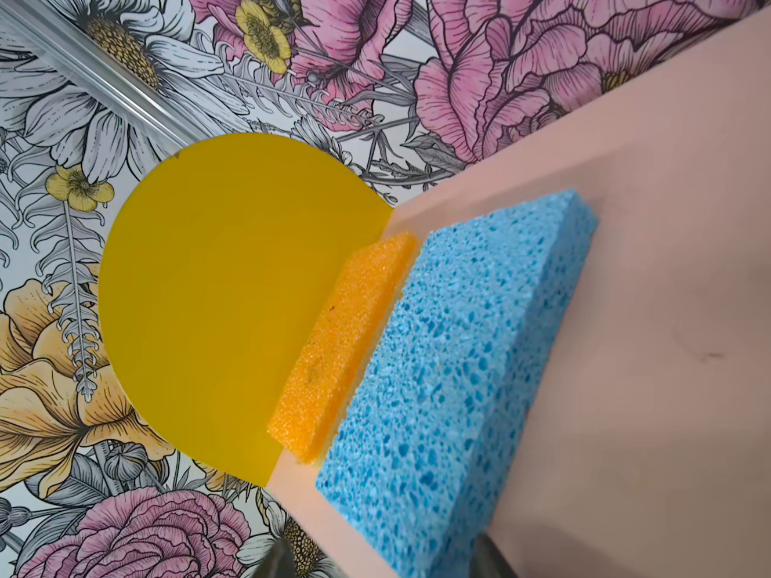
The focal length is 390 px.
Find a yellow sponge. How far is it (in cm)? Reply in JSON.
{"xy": [336, 350], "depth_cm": 19.8}
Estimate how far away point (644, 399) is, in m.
0.092
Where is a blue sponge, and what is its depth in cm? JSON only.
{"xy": [413, 470], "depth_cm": 12.0}
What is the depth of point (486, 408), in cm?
11.1
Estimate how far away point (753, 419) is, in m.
0.074
